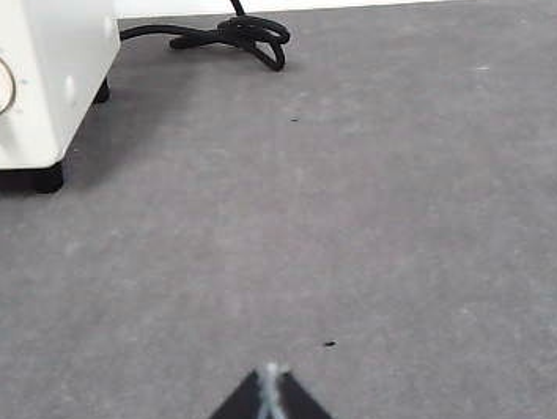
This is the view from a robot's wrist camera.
How far does the camera sit from the surface at (312, 16) in inches? Round it.
Answer:
30
How far does the camera sit from the surface at (483, 43) in inches? Round it.
Answer:
26
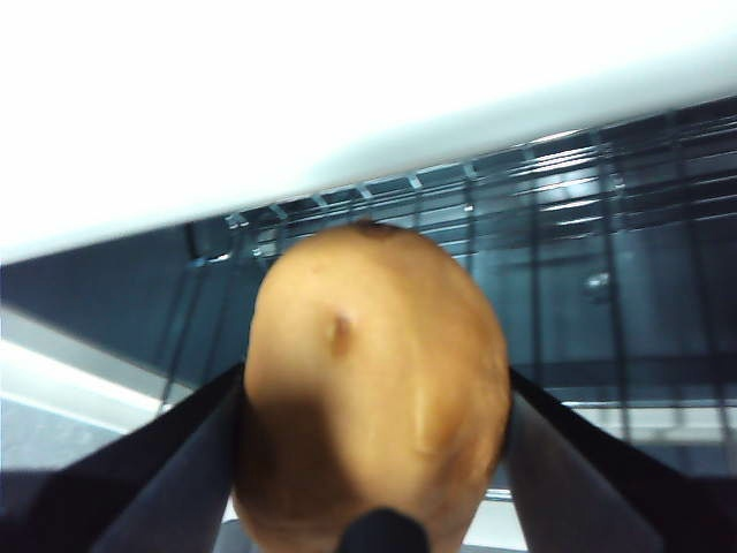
How far does the camera sit from the surface at (38, 437) in inches? Round it.
Answer:
15
How far does the camera sit from the surface at (616, 422) in inches? Round it.
Answer:
7
